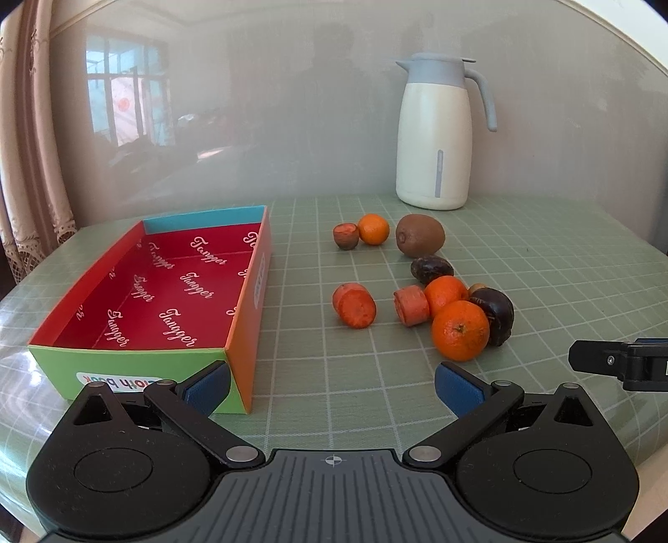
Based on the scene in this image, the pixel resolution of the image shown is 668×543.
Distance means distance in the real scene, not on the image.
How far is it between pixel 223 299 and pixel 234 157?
0.376m

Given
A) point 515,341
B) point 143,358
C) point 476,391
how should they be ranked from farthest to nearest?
point 515,341 → point 143,358 → point 476,391

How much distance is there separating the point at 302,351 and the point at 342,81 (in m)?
0.492

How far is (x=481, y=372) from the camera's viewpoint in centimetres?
20.2

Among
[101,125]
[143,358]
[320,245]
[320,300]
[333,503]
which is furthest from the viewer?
[101,125]

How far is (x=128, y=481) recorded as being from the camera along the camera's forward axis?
43mm

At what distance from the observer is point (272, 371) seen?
8.48 inches

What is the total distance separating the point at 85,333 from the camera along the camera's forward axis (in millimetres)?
212

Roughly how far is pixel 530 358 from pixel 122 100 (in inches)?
30.67

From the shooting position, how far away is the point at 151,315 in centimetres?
26.3

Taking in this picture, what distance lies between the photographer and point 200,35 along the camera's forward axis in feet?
1.326

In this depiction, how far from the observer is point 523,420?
0.257ft

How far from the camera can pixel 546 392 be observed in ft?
0.576

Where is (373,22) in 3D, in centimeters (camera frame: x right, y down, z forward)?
(7.3, -48.8, 41.4)

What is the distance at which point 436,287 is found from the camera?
0.240 meters

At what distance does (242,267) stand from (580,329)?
0.360 m

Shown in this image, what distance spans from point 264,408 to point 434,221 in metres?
0.271

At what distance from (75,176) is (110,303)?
20.93 inches

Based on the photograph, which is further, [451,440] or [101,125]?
[101,125]

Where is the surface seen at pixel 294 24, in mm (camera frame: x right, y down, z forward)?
(-70, -480, 412)

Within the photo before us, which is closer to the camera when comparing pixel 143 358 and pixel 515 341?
pixel 143 358

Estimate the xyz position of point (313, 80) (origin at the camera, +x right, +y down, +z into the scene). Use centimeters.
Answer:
(-3.6, -37.7, 47.5)

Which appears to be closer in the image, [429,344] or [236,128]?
[429,344]
